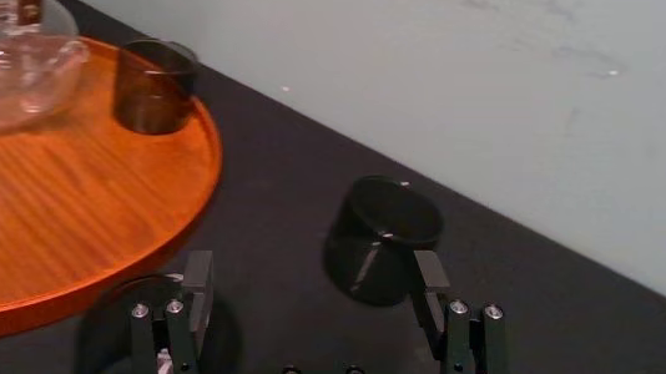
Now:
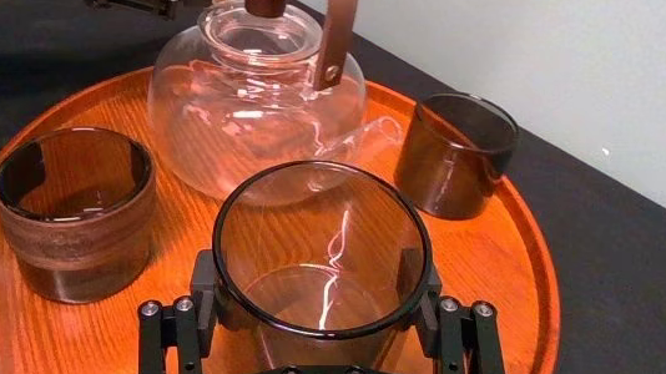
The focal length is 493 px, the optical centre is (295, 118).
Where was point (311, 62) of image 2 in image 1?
[12, 3]
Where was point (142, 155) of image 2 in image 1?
out of view
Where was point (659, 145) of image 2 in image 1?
[314, 78]
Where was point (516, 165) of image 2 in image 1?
[219, 99]
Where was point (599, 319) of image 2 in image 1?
[254, 185]
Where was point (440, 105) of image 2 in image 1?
[139, 48]
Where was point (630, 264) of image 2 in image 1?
[285, 154]
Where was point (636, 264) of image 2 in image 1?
[290, 153]
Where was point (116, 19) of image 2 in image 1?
out of view
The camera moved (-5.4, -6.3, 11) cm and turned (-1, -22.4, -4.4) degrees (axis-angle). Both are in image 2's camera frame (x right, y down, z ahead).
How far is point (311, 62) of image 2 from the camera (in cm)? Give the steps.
Match in image 1: (12, 3)
Lens distortion: small
With the camera's turn undone = (12, 3) rotated by (1, 22.4, 4.4) degrees = (238, -3)
Shift in x = 238 - 311 = -73 px
Pixels from centre = 238 - 295 = -57 px
Depth = (focal length * move right - pixels from centre * move ahead) / shift = (493 * (-5.4) - (-57) * 11) / (-73) = (-2662.2 - (-627)) / (-73) = -2035.2 / (-73) = 27.9 cm
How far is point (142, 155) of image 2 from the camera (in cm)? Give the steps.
Match in image 1: out of view, so can't triangulate
Depth ≈ 24.6 cm
